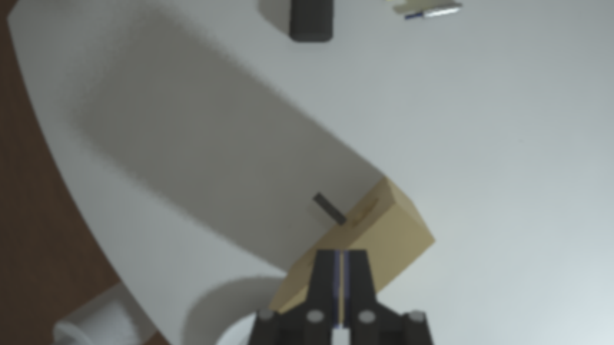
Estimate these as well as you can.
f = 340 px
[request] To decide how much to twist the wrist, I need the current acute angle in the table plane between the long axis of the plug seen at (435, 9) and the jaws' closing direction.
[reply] 14°
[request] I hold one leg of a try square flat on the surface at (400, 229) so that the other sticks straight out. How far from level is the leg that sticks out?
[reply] 90°
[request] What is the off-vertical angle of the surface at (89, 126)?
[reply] 90°
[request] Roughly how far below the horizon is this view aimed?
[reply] 78°
